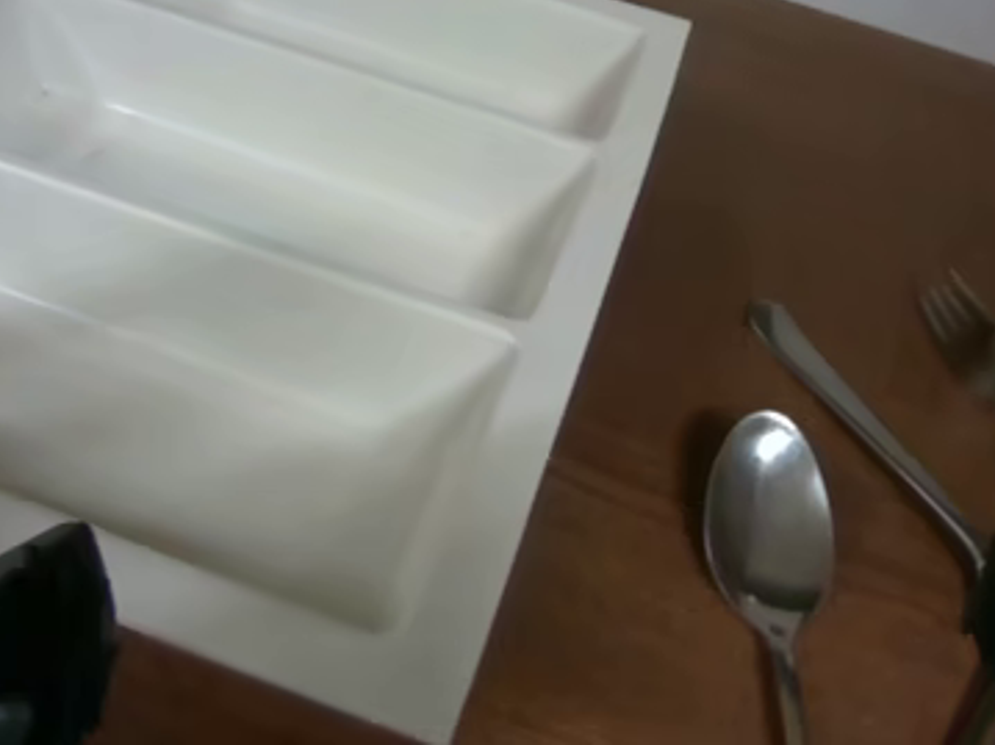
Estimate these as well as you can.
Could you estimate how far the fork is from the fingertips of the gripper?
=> 31.8 centimetres
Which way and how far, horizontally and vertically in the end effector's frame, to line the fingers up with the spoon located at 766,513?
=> right: 6.4 centimetres, down: 10.7 centimetres
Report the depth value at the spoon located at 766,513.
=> 25.9 centimetres
